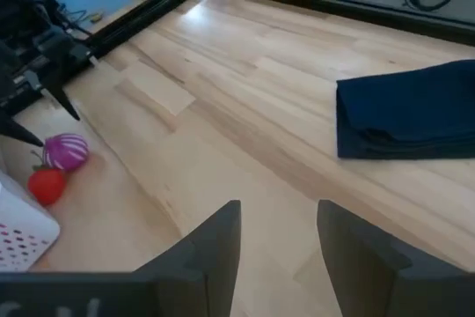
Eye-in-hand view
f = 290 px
Question: What's the left-right separation from the fingertips to the red fruit (centimetres)?
Answer: left 27.3 cm

Question: How far must I translate sideways so my jaws align with the basket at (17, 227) (centimetres)?
Answer: left 24.7 cm

Question: how much further forward from fingertips to the red fruit
Measure in centimetres.
Answer: about 22.5 cm

Question: How far forward of the tool tip is the basket, along the tool axis (centimetres)?
Answer: about 14.1 cm

